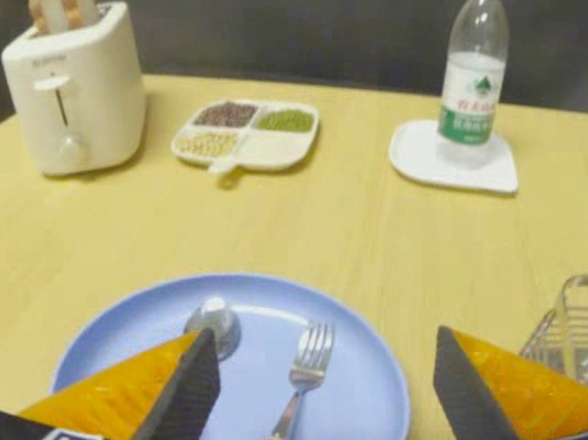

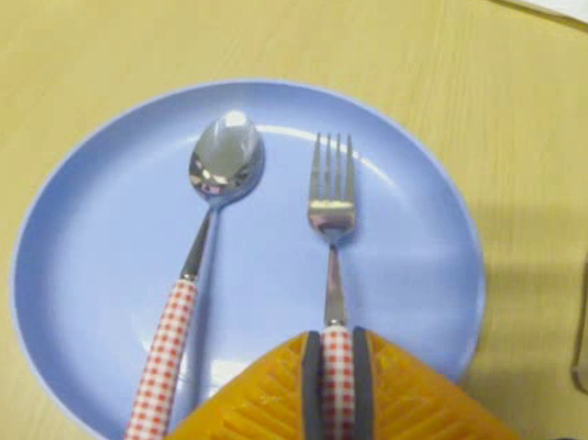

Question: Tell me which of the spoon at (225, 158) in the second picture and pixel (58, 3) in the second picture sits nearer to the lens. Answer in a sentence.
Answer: It looks like the spoon at (225, 158) in the second picture is nearer.

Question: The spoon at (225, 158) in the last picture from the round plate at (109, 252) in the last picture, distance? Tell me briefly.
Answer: 8.0 cm

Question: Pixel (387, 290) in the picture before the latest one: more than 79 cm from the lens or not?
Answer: No

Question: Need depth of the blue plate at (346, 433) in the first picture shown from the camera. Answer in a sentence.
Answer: The depth is 23.1 cm.

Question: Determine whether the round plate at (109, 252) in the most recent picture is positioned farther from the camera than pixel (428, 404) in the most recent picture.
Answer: Yes

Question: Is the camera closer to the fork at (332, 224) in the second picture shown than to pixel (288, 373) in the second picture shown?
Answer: No

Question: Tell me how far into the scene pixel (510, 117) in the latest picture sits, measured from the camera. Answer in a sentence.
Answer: Pixel (510, 117) in the latest picture sits about 25.1 cm away.

